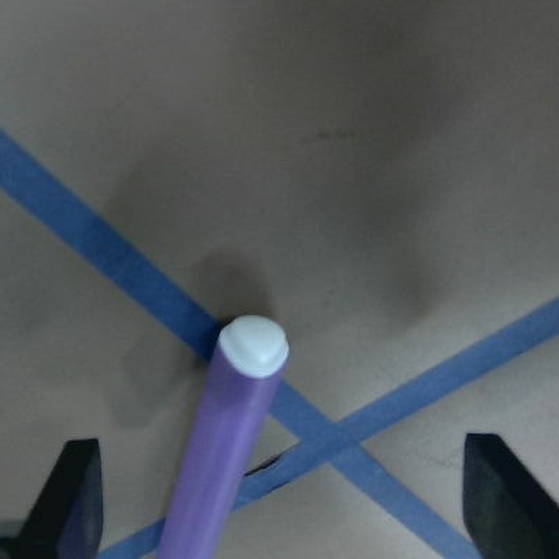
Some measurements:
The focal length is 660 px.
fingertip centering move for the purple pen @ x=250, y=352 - 8 millimetres left; 31 millimetres up
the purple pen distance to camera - 140 millimetres
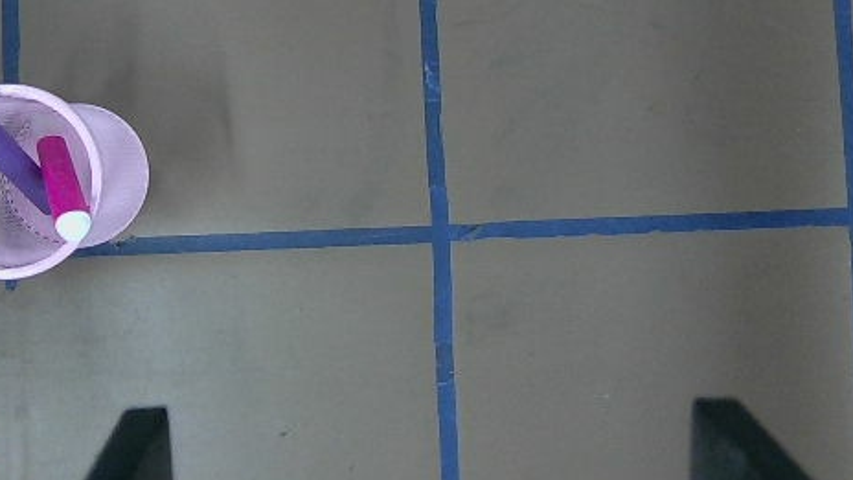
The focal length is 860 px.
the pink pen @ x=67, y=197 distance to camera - 396 millimetres
